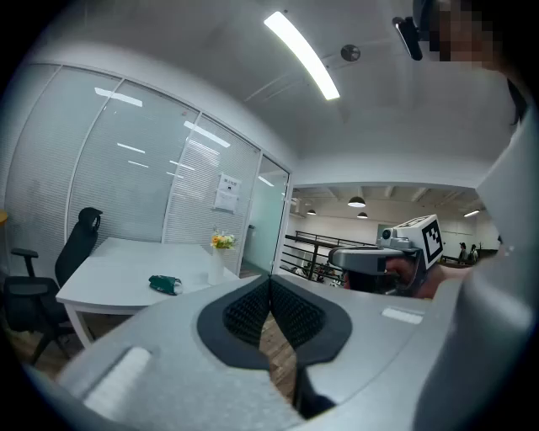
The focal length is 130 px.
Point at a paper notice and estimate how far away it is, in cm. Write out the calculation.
Position in the image: (226, 194)
Edges: (223, 210), (231, 177)
Size in the image = sqrt((231 - 223)^2 + (210 - 177)^2) = 34 px
True size: about 48.6 cm
Depth = focal length * true size / size in the image = 130 * 48.6 / 34 = 185.8 cm
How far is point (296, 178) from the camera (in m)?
2.970
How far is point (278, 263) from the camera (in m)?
2.726
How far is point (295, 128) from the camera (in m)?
2.819
